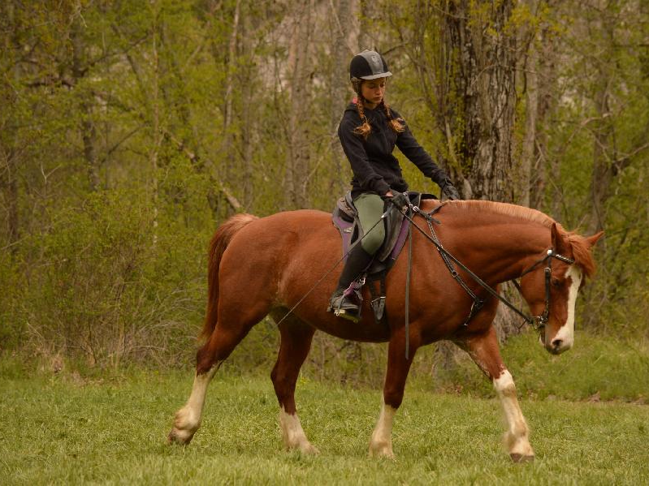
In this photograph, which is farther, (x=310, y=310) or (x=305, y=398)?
(x=305, y=398)

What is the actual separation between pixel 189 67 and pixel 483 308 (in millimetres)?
34728

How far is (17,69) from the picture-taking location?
173 feet

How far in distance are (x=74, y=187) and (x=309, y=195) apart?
14.3m

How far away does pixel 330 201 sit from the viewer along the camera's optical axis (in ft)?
123

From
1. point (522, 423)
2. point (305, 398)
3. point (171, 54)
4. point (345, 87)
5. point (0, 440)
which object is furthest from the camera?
point (171, 54)

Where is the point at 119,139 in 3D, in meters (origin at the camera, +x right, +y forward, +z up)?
(-7.20, 60.68, 3.66)

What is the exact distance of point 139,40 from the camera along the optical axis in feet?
168

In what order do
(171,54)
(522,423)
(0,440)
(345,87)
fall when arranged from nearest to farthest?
(522,423) → (0,440) → (345,87) → (171,54)

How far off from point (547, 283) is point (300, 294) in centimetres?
266

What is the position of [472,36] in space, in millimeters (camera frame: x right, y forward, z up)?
(2269, 26447, 3166)

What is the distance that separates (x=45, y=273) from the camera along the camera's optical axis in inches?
1163

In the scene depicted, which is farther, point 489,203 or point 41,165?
point 41,165

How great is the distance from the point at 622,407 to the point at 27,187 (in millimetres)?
32071

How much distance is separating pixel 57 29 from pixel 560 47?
61.5 ft

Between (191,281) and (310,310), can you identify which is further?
(191,281)

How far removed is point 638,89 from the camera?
49133 mm

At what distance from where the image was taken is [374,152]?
14858 mm

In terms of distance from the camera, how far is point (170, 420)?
18.7 meters

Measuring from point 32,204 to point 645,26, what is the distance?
1736 centimetres

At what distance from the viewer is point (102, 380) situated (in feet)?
86.5

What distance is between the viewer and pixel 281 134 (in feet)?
158

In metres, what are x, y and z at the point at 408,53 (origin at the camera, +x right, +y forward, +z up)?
(1.37, 28.20, 3.10)
